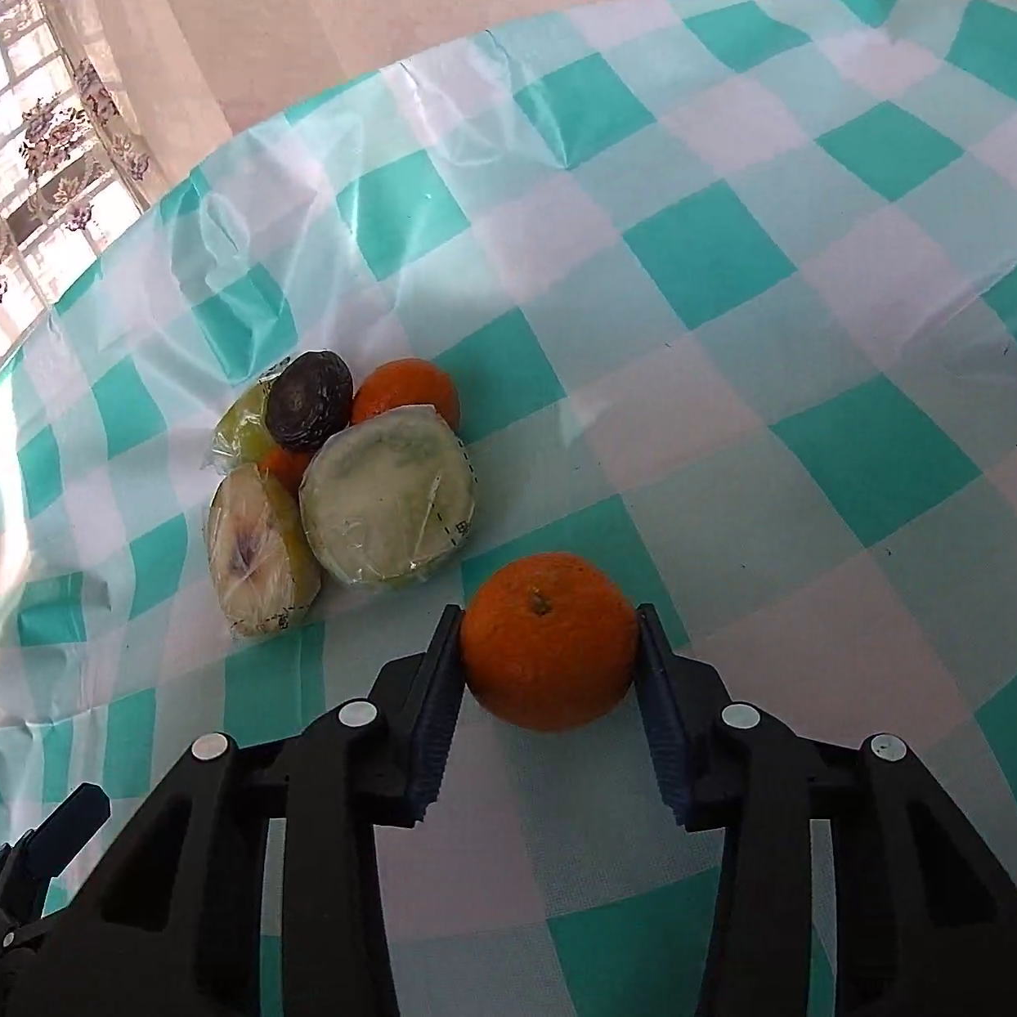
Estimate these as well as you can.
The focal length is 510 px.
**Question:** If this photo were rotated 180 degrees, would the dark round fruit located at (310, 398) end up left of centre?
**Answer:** no

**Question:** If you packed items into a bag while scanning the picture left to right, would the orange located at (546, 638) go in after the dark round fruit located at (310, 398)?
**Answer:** yes

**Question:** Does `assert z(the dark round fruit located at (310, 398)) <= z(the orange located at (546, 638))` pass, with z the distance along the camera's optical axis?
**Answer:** no

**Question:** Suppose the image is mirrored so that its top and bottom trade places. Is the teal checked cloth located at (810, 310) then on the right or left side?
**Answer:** right

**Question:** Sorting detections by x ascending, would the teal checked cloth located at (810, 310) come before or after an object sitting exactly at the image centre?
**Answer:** after

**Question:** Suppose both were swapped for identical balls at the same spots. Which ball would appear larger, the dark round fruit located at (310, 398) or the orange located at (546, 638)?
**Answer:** the orange

